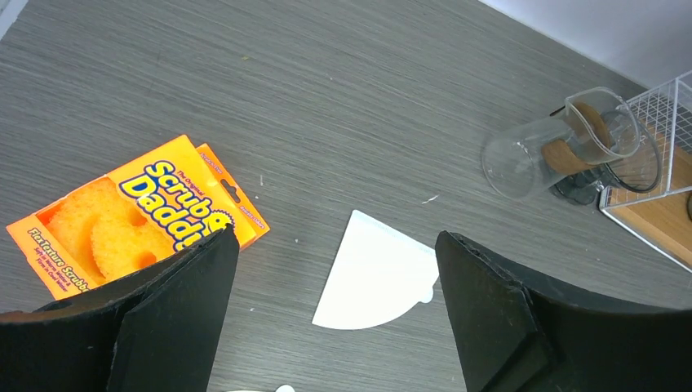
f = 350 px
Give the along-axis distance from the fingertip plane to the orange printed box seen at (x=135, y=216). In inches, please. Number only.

3.0

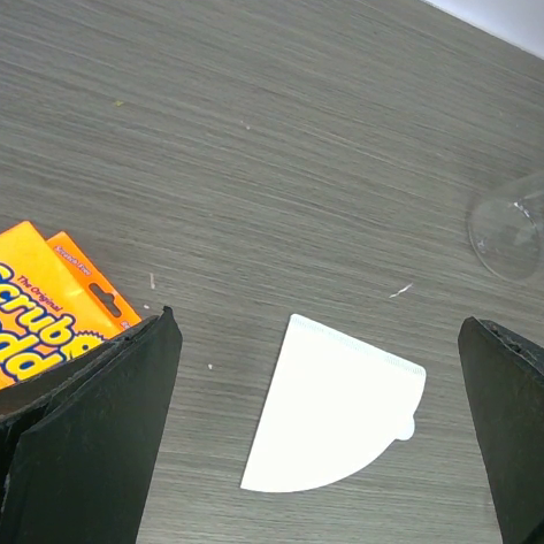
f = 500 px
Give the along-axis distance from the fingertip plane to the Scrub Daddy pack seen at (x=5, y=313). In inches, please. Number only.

2.4

